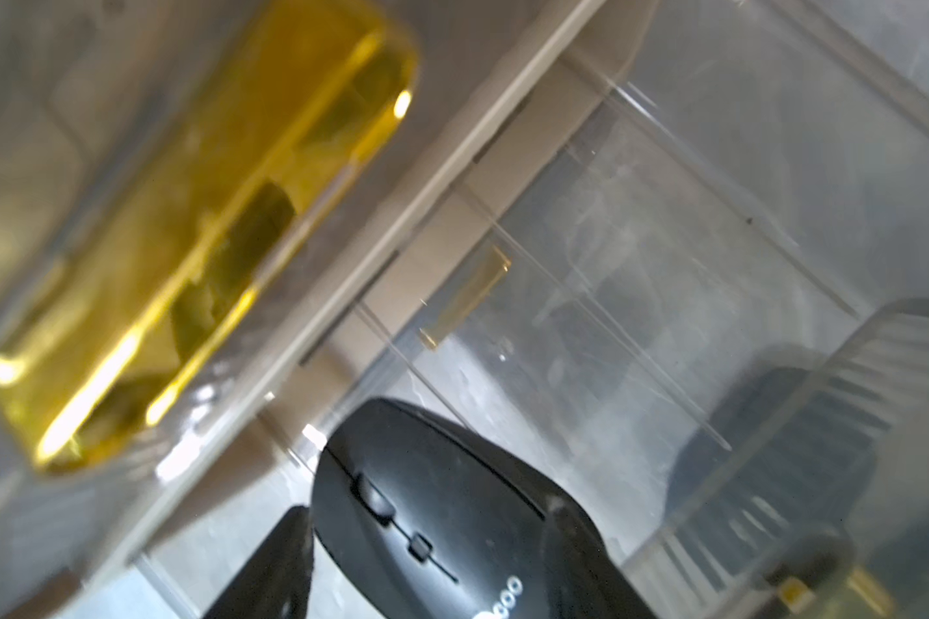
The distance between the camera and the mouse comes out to 13 centimetres.
